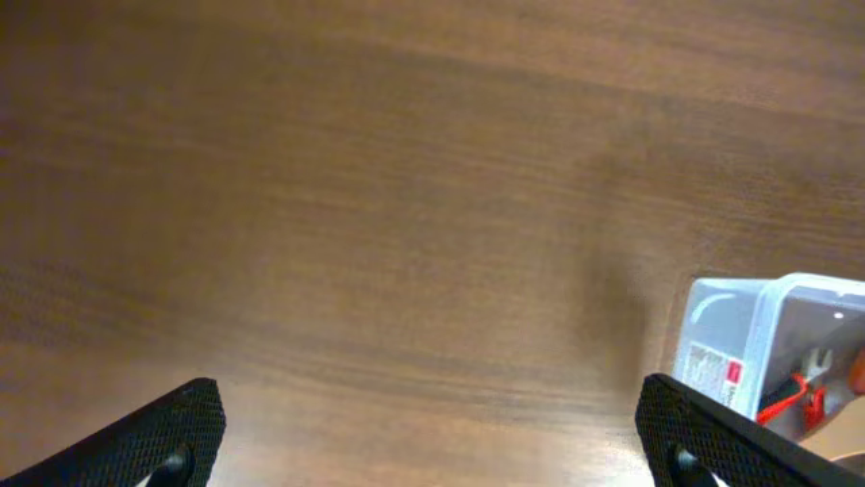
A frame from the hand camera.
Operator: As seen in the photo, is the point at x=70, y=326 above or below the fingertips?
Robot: above
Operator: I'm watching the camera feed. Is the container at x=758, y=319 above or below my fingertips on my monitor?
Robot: above
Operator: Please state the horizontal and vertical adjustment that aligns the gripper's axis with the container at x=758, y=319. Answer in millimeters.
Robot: 190 mm to the right / 79 mm down
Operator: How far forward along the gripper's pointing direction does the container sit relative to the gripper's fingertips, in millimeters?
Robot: 138 mm
